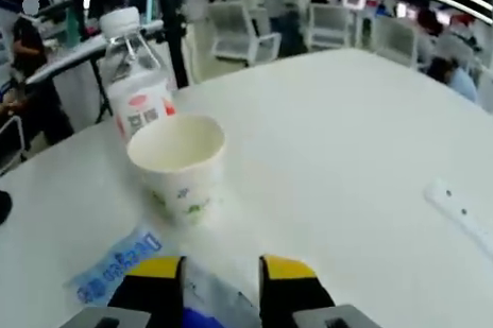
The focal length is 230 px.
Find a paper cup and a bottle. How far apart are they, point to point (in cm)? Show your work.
Paper cup: pixel (176, 142), depth ≈ 17.7 cm
Bottle: pixel (138, 89), depth ≈ 16.3 cm
Gap in the image plane ≈ 5.0 cm
Depth gap = 17.7 - 16.3 = 1.4 cm
Straight-line distance = √(gap in the image plane² + depth gap²) = √(5.0² + 1.4²) = 5.2 cm
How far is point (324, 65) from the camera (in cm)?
50.7
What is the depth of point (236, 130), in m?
0.31
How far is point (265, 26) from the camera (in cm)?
304.0
